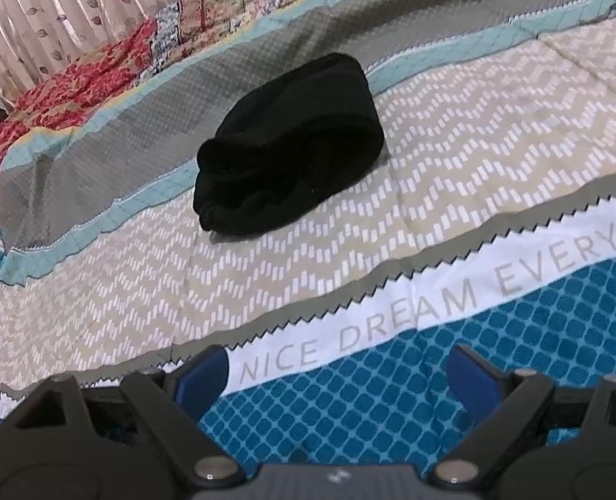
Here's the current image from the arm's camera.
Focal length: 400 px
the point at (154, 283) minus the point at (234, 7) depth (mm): -521
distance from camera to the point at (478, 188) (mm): 270
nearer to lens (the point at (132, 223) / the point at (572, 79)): point at (572, 79)
